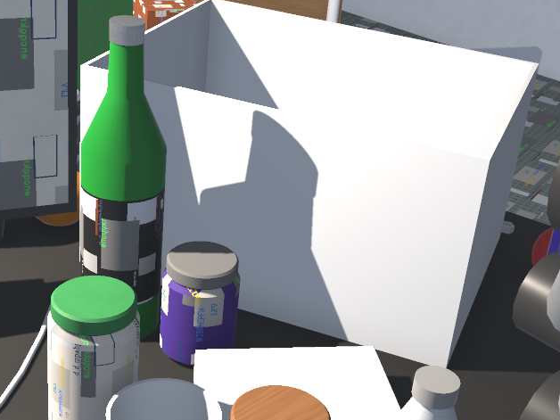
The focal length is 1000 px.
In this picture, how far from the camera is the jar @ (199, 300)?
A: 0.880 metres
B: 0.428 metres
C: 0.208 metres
A: 0.880 metres

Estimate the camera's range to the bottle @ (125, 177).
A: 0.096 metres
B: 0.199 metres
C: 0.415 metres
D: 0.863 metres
D: 0.863 metres

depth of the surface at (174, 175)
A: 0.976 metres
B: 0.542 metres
A: 0.976 metres

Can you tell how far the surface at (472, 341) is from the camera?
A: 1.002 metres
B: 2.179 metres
A: 1.002 metres

